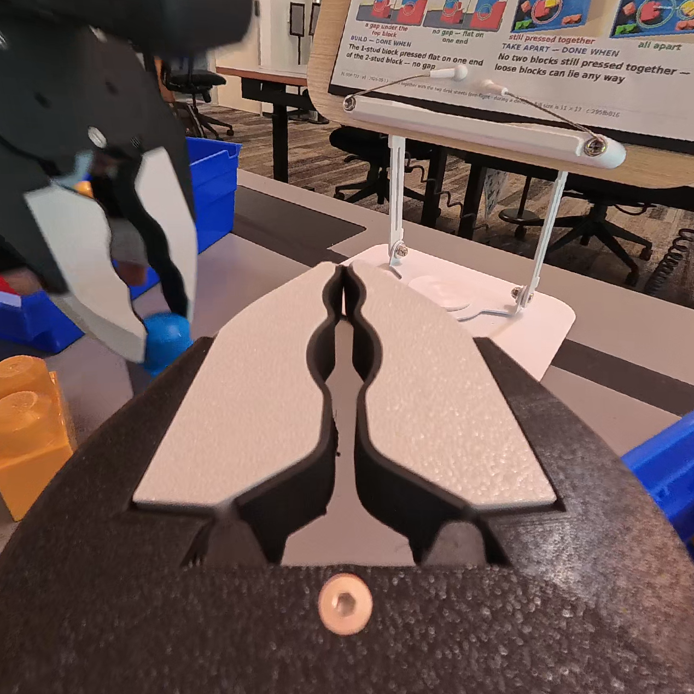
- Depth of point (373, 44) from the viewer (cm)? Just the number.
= 33.6
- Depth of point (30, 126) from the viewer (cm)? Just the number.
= 14.9
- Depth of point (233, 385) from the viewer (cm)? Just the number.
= 8.5
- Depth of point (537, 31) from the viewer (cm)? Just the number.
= 27.0
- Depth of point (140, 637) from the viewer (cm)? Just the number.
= 5.1
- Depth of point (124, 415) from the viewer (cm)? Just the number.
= 7.9
